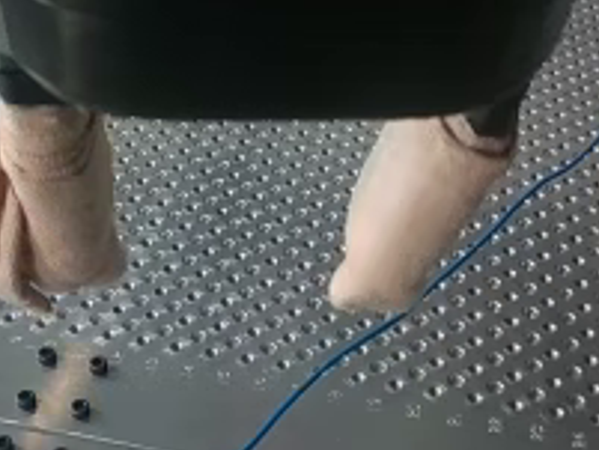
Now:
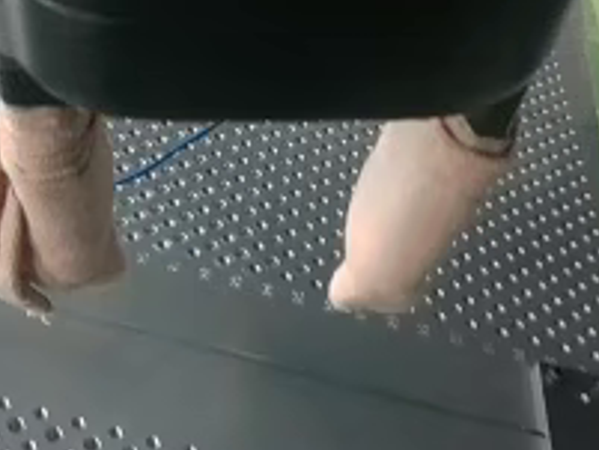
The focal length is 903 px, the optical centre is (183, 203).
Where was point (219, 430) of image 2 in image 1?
out of view
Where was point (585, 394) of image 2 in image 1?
out of view
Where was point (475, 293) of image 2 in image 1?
out of view
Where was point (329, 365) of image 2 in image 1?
out of view
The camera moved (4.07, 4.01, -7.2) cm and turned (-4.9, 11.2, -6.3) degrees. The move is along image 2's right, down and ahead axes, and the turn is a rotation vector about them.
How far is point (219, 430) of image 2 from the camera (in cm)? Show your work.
Match in image 1: out of view, so can't triangulate
Depth by eye ≈ 47.9 cm
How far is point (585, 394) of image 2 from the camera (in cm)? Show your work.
Match in image 1: out of view, so can't triangulate
Depth by eye ≈ 53.8 cm
